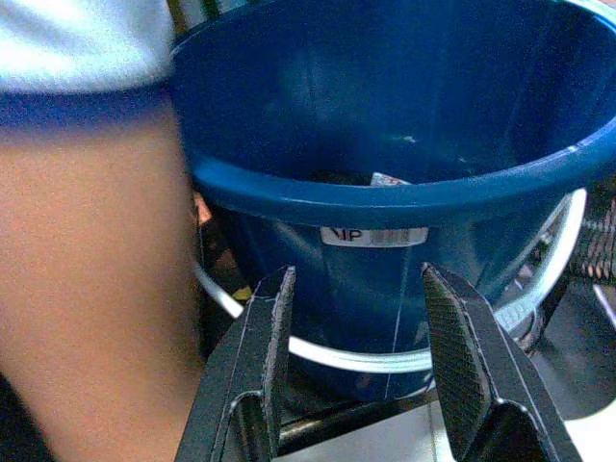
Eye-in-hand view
estimated depth of the point at (444, 96) (meters): 0.43
measured depth of the point at (424, 128) (meters): 0.47
the point at (520, 131) depth (meters): 0.37
camera range to the point at (524, 410) (meters): 0.06
